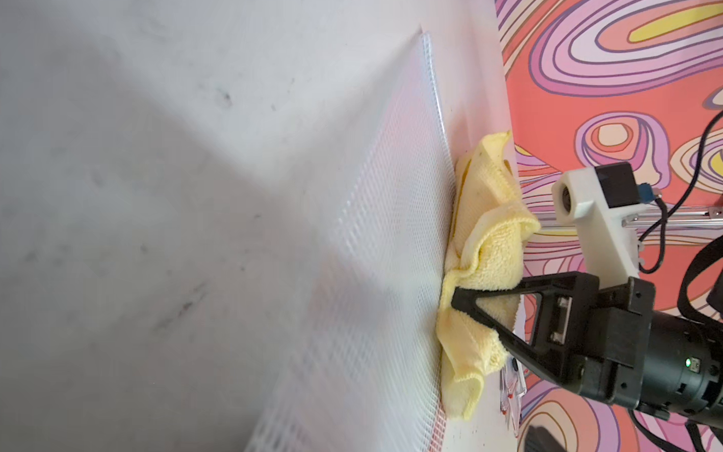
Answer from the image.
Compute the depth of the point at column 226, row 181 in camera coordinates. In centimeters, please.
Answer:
8.0 centimeters.
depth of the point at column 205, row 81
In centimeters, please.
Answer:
7.7 centimeters.
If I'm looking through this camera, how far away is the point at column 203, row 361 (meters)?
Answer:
0.076 meters.
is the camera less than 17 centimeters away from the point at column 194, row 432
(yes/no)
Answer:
Yes.
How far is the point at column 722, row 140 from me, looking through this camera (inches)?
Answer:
21.3 inches.
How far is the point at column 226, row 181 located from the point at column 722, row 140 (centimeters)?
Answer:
83.8 centimeters.
